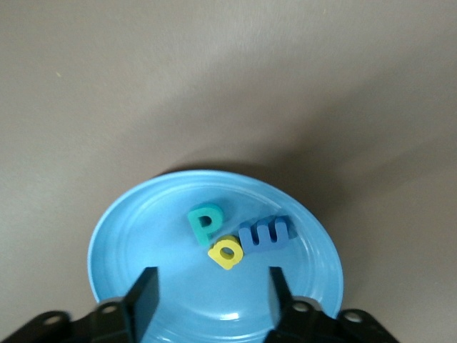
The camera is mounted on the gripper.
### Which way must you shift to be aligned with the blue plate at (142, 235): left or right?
left

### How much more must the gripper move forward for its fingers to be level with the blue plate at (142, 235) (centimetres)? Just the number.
5.8

